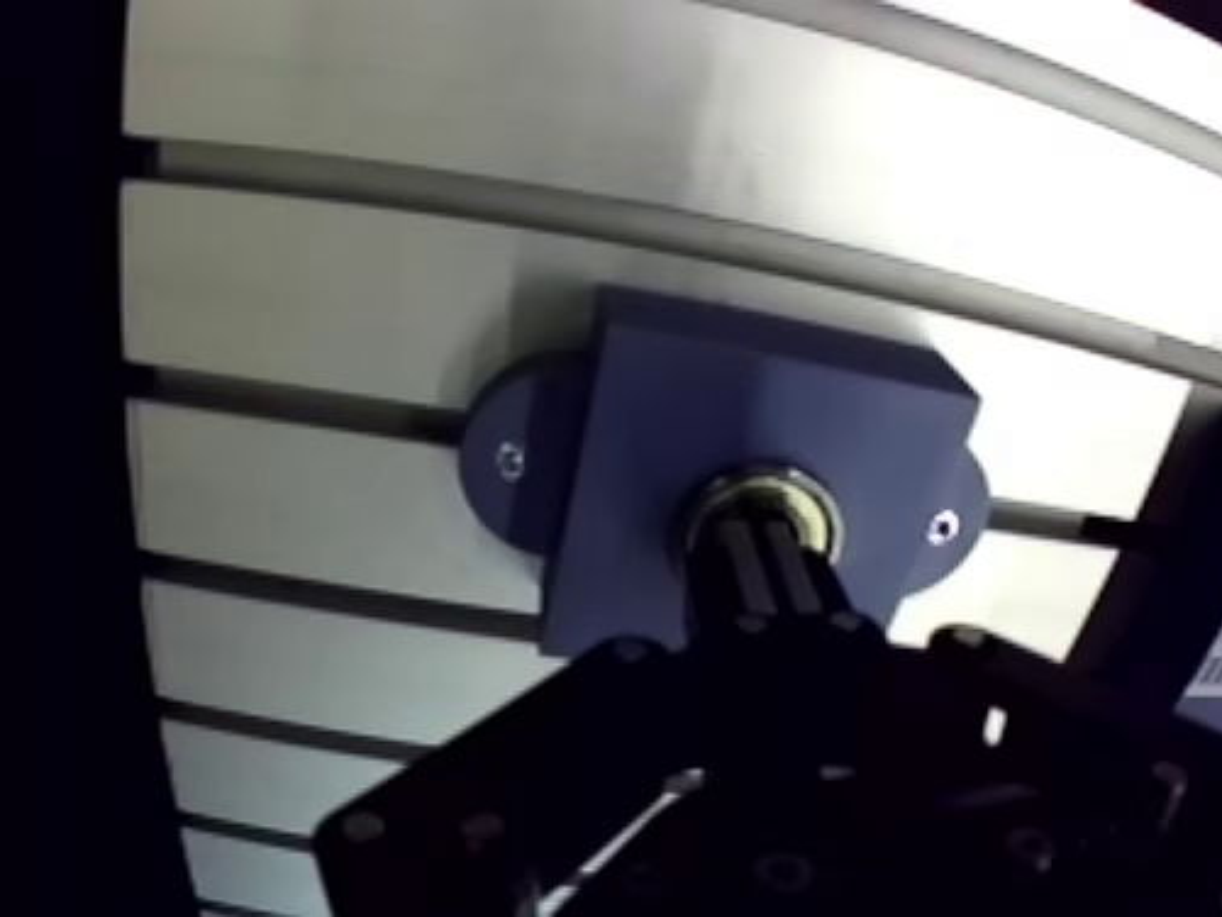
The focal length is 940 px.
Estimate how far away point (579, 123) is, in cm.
16.8
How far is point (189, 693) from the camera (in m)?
0.232
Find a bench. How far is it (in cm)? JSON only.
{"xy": [340, 293], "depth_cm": 18.3}
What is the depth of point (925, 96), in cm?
16.5
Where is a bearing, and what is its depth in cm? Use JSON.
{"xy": [779, 484], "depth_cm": 17.3}
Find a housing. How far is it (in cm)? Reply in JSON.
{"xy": [632, 452], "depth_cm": 17.3}
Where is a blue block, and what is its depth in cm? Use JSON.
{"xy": [754, 428], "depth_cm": 17.1}
